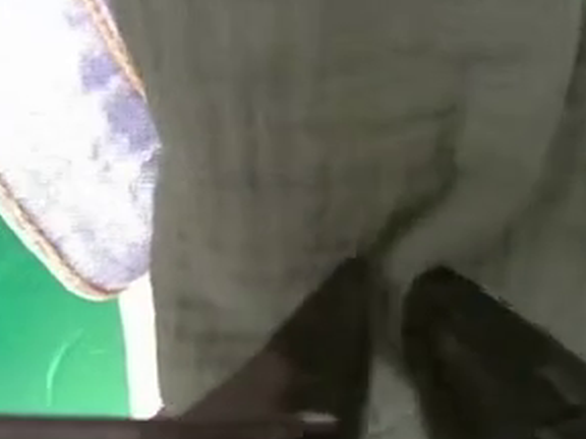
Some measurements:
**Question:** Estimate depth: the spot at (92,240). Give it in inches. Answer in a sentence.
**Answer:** The camera is separated from the spot at (92,240) by 5.0 in.

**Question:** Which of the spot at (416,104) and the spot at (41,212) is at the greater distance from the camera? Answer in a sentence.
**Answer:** Between the spot at (416,104) and the spot at (41,212), the object deeper in the scene is the spot at (41,212).

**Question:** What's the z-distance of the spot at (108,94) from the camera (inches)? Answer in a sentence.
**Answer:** The distance from the camera to the spot at (108,94) comes out to 4.6 in.

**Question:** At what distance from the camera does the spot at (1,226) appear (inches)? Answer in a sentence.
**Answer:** The z-distance from the camera to the spot at (1,226) is 7.5 in.

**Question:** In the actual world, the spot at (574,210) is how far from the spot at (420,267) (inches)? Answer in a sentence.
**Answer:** Going straight from the spot at (574,210) to the spot at (420,267) covers 1.2 in.

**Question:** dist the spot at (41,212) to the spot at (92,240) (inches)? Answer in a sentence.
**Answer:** Taking depth into account, the spot at (41,212) and the spot at (92,240) are 0.4 in apart.

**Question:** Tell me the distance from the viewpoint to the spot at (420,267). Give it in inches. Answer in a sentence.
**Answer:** The range from the camera to the spot at (420,267) is 4.3 in.

